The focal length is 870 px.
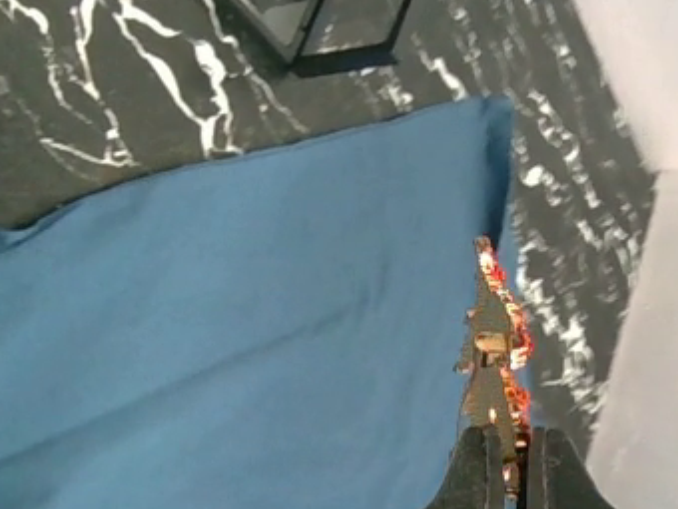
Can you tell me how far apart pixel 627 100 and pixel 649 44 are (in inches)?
2.76

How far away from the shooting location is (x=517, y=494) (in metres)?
0.109

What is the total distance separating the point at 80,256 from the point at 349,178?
18.1 centimetres

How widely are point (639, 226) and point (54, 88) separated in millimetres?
653

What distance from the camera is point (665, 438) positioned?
2.444ft

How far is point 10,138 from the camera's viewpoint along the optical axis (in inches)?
14.67

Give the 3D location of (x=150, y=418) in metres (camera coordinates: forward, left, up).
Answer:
(0.408, 0.081, -0.074)

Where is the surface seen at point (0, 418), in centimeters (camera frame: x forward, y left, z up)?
(35.6, 12.4, -6.3)

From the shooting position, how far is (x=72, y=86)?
15.51 inches

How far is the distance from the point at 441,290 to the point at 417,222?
5.2cm

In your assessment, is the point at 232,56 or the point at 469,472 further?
the point at 232,56

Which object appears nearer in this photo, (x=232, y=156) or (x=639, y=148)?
(x=232, y=156)

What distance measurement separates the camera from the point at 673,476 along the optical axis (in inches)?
28.26

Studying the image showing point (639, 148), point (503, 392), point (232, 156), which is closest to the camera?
point (503, 392)

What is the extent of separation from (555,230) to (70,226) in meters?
0.451

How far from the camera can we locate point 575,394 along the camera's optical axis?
2.468 ft

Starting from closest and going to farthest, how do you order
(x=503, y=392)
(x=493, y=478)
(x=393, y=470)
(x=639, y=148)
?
(x=493, y=478)
(x=503, y=392)
(x=393, y=470)
(x=639, y=148)

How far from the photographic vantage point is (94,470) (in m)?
0.385

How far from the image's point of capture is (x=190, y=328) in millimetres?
427

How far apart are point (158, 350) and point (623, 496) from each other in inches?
19.43

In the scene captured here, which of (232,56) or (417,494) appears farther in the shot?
(417,494)

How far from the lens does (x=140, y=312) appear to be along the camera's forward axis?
0.408 metres

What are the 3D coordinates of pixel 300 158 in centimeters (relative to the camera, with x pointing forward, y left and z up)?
(48.8, 1.8, 5.1)
